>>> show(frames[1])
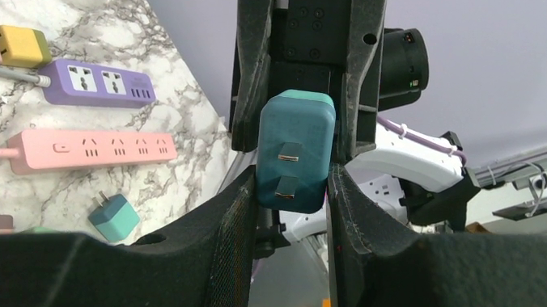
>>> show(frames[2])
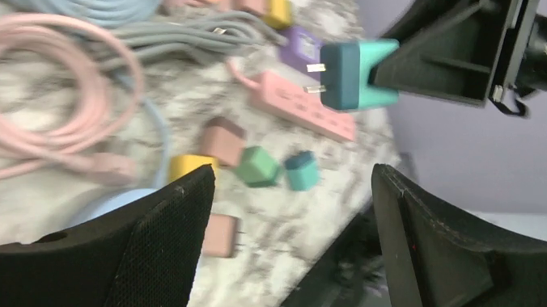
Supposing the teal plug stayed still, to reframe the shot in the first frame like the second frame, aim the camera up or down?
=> down
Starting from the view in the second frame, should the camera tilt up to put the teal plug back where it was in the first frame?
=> yes
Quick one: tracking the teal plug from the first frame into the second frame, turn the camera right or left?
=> right
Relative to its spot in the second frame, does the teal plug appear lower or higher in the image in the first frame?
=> lower
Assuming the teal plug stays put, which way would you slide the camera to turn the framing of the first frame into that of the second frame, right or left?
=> left
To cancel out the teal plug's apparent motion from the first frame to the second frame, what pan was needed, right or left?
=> right
